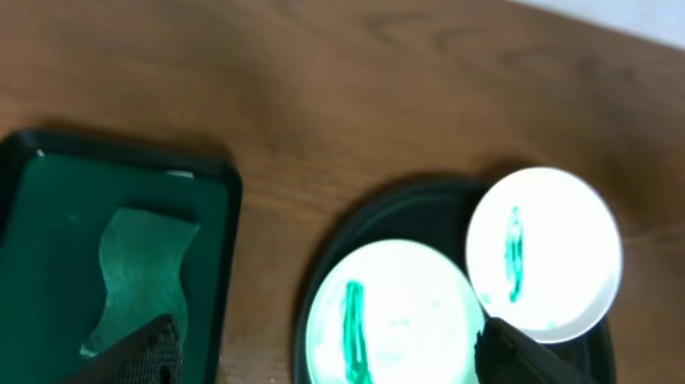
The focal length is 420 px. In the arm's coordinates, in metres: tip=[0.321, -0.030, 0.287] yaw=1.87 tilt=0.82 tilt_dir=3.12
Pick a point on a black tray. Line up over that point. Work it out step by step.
Black tray: at (422, 212)
Going straight down, the gripper lands at: (221, 327)
Error right in the image ≈ 0.201 m
Error up in the image ≈ 0.120 m
Image right, in the arm's axes = (cos(yaw), sin(yaw)) = (cos(1.87), sin(1.87)) = (-0.295, 0.956)
Image up, in the arm's axes = (-sin(yaw), cos(yaw)) = (-0.956, -0.295)
Move = error right * image right + error up * image up = 0.201 * (-0.295, 0.956) + 0.120 * (-0.956, -0.295) = (-0.174, 0.157) m
Target = tip + move = (0.321, -0.030) + (-0.174, 0.157) = (0.147, 0.127) m
Length of the move = sqrt((-0.174)^2 + 0.157^2) = 0.234 m
Lined up before moving (within 0.02 m)? 0.234 >= 0.02, so no
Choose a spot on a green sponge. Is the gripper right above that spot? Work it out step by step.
Green sponge: at (146, 237)
Going straight down, the gripper lands at: (221, 327)
Error right in the image ≈ -0.067 m
Error up in the image ≈ 0.068 m
Image right, in the arm's axes = (cos(yaw), sin(yaw)) = (cos(1.87), sin(1.87)) = (-0.295, 0.956)
Image up, in the arm's axes = (-sin(yaw), cos(yaw)) = (-0.956, -0.295)
Move = error right * image right + error up * image up = -0.067 * (-0.295, 0.956) + 0.068 * (-0.956, -0.295) = (-0.045, -0.084) m
Target = tip + move = (0.321, -0.030) + (-0.045, -0.084) = (0.276, -0.114) m
Length of the move = sqrt((-0.045)^2 + (-0.084)^2) = 0.095 m
Lined up (within 0.02 m)? 0.095 >= 0.02, so no
